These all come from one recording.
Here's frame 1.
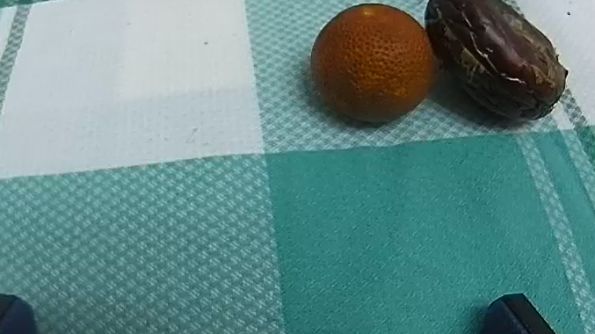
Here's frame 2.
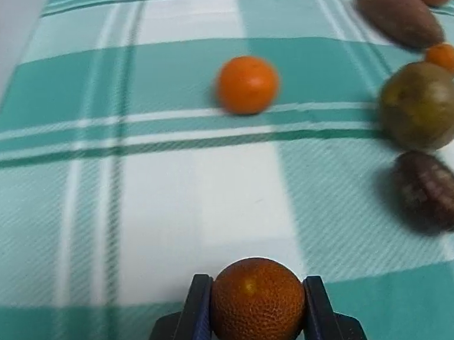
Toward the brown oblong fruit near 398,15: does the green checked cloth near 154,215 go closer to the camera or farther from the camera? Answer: farther
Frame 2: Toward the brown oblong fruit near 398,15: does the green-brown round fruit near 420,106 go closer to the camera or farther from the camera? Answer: farther
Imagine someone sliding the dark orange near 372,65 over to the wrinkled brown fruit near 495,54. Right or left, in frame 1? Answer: right
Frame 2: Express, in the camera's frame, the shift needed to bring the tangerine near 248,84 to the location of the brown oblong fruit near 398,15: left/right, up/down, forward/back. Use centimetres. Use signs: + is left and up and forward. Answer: -11.3, 8.1, 6.0
